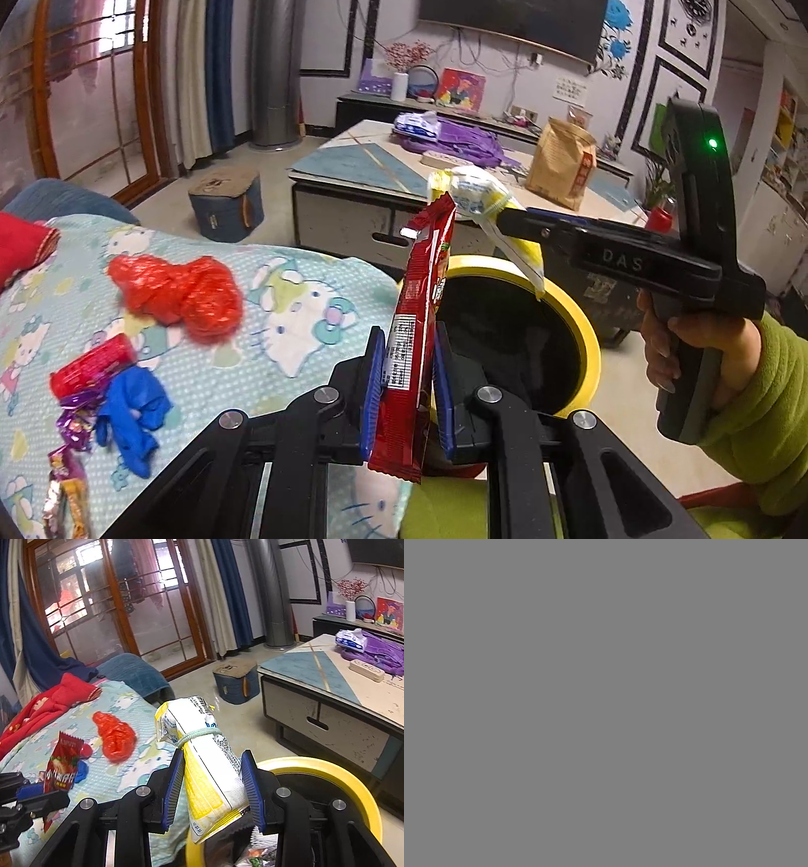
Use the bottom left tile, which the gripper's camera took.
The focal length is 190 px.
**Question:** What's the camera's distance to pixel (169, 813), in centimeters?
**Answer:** 7.1 cm, roughly.

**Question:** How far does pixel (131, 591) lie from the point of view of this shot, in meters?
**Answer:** Its depth is about 1.629 m.

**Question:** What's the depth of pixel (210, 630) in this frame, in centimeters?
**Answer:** Estimated at 205.1 cm.

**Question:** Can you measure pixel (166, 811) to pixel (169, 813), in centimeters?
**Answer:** The distance is about 0.4 cm.

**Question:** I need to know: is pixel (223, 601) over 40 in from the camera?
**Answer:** Yes

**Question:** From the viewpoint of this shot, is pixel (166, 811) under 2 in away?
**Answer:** No

